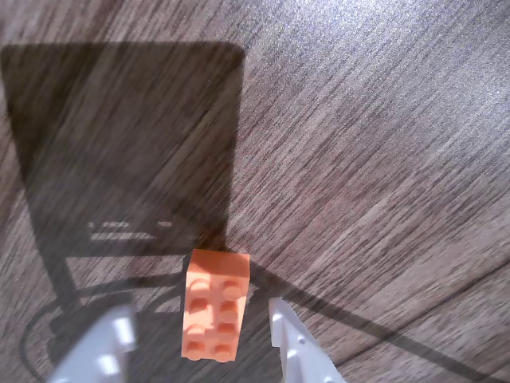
**Question:** How long does the lego block seen at [214, 307] measure from end to end? No need to be exact.
**Answer:** 4 centimeters

**Question:** What's the actual width across the lego block seen at [214, 307]? No need to be exact.
**Answer:** 2 centimeters

